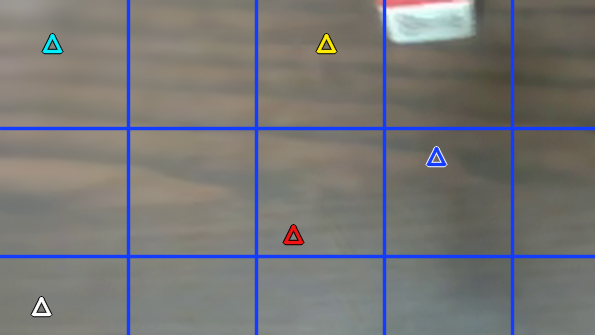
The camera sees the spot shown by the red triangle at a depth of 0.26 meters.
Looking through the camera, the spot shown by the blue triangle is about 0.25 meters away.
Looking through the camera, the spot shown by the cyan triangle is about 0.29 meters away.
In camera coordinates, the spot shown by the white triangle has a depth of 0.27 meters.
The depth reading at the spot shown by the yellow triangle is 0.27 meters.
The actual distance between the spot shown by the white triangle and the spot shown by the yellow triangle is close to 0.13 meters.
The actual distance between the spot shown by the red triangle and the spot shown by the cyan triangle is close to 0.12 meters.
